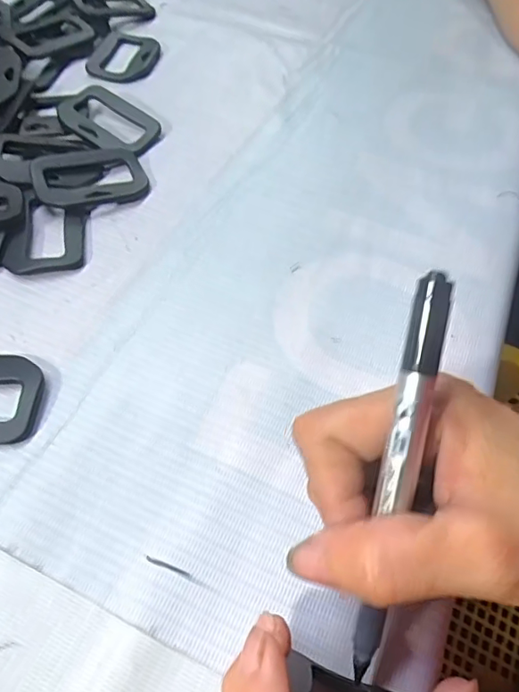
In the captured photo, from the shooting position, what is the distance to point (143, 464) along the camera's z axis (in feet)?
0.703

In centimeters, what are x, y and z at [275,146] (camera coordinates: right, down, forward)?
(1.0, -12.4, 34.0)

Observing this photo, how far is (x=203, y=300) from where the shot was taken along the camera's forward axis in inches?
10.35

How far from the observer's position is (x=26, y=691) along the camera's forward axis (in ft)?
0.552

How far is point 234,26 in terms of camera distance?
0.432 metres

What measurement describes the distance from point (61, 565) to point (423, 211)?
25.2cm

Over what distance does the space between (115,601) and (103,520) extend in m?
0.029

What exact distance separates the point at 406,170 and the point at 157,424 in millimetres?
215

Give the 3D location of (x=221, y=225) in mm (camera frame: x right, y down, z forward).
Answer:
(-20, -65, 291)

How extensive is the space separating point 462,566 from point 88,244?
0.755 feet

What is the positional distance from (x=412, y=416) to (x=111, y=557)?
11.9 centimetres

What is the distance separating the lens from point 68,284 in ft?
0.880

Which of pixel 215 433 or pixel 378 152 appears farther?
pixel 378 152

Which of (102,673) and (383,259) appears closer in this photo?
(102,673)

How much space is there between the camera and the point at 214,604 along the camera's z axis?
7.32 inches

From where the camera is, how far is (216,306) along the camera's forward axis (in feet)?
0.856

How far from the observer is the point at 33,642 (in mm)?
177

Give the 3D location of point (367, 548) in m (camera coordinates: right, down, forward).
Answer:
(0.028, 0.053, 0.142)

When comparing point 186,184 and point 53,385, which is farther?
point 186,184

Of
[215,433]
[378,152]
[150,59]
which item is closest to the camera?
[215,433]

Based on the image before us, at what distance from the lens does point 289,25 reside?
43.4 cm

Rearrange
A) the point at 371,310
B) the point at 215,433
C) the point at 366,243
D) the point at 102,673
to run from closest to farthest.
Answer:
the point at 102,673
the point at 215,433
the point at 371,310
the point at 366,243
